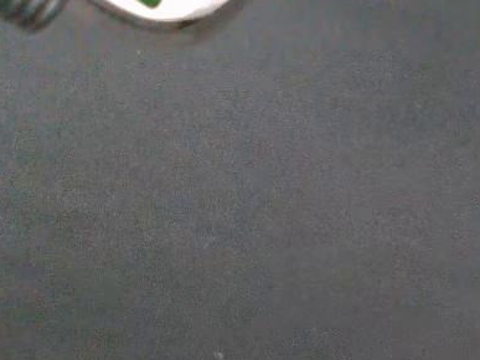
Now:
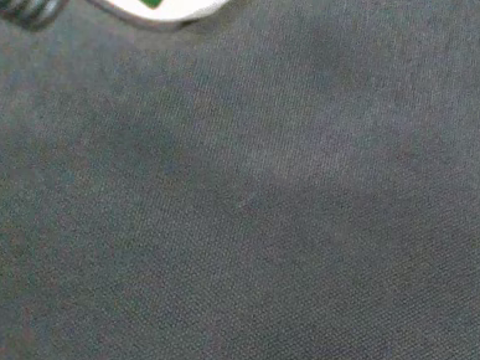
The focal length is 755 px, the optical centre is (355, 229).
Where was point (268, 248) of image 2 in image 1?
[228, 273]
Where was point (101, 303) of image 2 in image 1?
[124, 316]
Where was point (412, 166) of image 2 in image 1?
[317, 213]
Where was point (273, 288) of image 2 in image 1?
[234, 298]
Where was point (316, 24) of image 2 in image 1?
[245, 122]
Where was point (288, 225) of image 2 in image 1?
[240, 257]
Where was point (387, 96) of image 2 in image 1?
[297, 168]
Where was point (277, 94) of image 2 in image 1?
[224, 172]
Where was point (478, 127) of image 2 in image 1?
[357, 184]
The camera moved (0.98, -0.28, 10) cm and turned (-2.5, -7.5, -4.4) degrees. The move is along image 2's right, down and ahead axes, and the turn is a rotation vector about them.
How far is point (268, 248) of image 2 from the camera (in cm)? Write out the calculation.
Match in image 1: (228, 273)
Lens distortion: small
Corrected for the turn = (228, 273) rotated by (2.5, 7.5, 4.4) degrees = (326, 234)
Parallax in x = 326 - 268 = 58 px
Pixels from centre = 326 - 355 = -29 px
Depth = (focal length × move right - pixels from centre × move ahead) / parallax = (755 × 0.98 - (-29) × 10) / 58 = (739.9 - (-290)) / 58 = 1029.9 / 58 = 17.8 cm
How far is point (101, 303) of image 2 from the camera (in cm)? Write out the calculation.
Match in image 1: (124, 316)
Lens distortion: small
Corrected for the turn = (124, 316) rotated by (2.5, 7.5, 4.4) degrees = (225, 267)
Parallax in x = 225 - 101 = 124 px
Pixels from centre = 225 - 355 = -130 px
Depth = (focal length × move right - pixels from centre × move ahead) / parallax = (755 × 0.98 - (-130) × 10) / 124 = (739.9 - (-1300)) / 124 = 2039.9 / 124 = 16.5 cm
